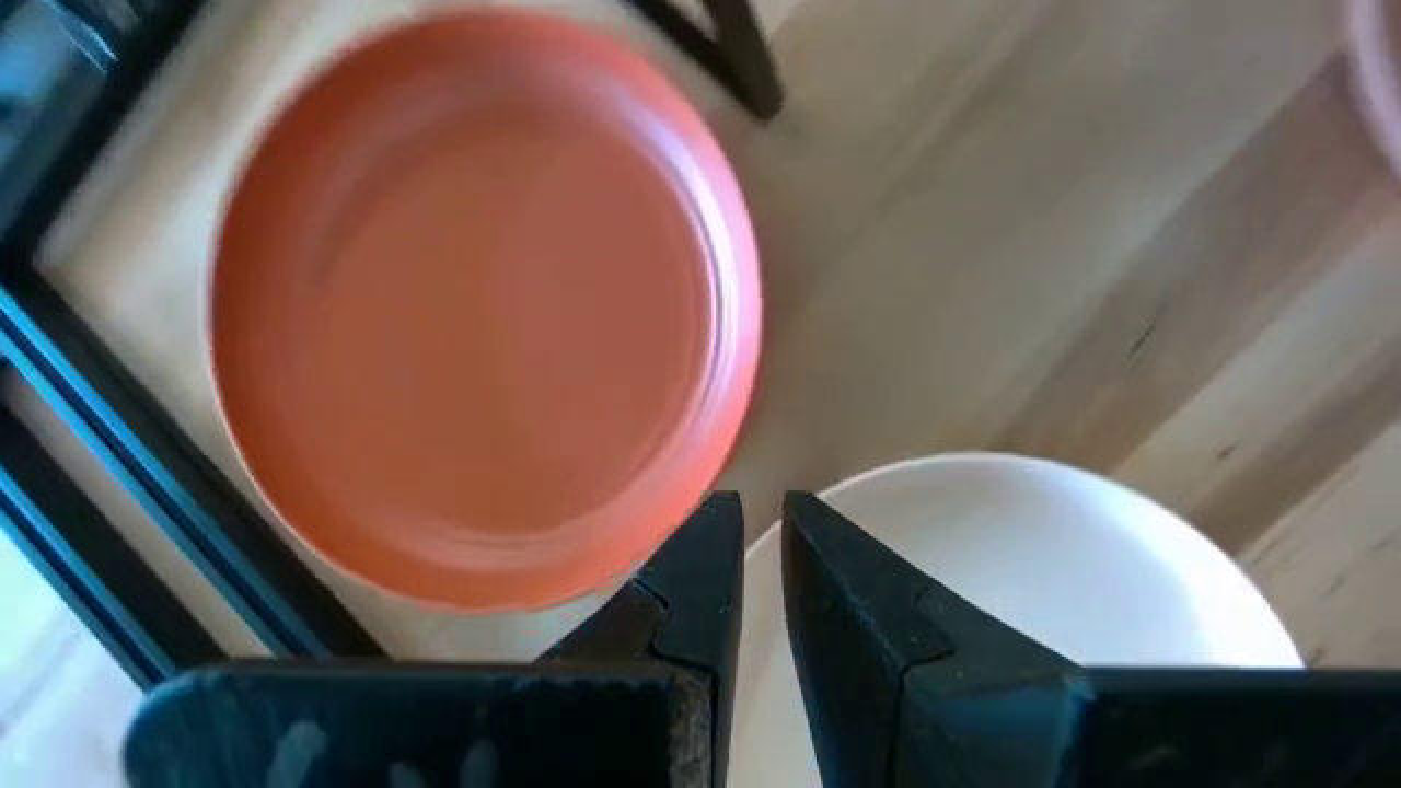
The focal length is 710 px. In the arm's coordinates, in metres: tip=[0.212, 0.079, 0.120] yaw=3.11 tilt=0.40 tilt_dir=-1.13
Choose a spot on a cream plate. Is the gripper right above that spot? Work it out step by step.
Cream plate: pixel (1008, 581)
Spot straight below the gripper: (813, 457)
Error right in the image ~ 0.062 m
Error up in the image ~ -0.039 m
Image right, in the arm's axes = (cos(yaw), sin(yaw)) = (cos(3.11), sin(3.11)) = (-1.000, 0.032)
Image up, in the arm's axes = (-sin(yaw), cos(yaw)) = (-0.032, -1.000)
Move = error right * image right + error up * image up = 0.062 * (-1.000, 0.032) + (-0.039) * (-0.032, -1.000) = (-0.061, 0.041) m
New position = tip + move = (0.212, 0.079) + (-0.061, 0.041) = (0.151, 0.120) m
Distance to move = sqrt((-0.061)**2 + 0.041**2) = 0.073 m
Lined up (within 0.02 m)? 0.073 >= 0.02, so no
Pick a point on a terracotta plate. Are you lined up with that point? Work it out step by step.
Terracotta plate: pixel (484, 296)
Spot straight below the gripper: (813, 457)
Error right in the image ~ -0.119 m
Error up in the image ~ 0.058 m
Image right, in the arm's axes = (cos(yaw), sin(yaw)) = (cos(3.11), sin(3.11)) = (-1.000, 0.032)
Image up, in the arm's axes = (-sin(yaw), cos(yaw)) = (-0.032, -1.000)
Move = error right * image right + error up * image up = -0.119 * (-1.000, 0.032) + 0.058 * (-0.032, -1.000) = (0.117, -0.062) m
New position = tip + move = (0.212, 0.079) + (0.117, -0.062) = (0.329, 0.017) m
Distance to move = sqrt(0.117**2 + (-0.062)**2) = 0.132 m
Lined up (within 0.02 m)? 0.132 >= 0.02, so no
